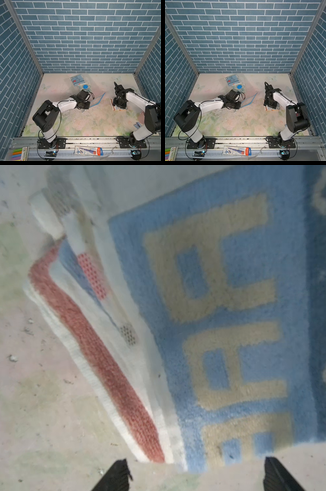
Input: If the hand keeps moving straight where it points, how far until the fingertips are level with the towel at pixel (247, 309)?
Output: about 0.032 m
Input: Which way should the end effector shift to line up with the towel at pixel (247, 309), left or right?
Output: right
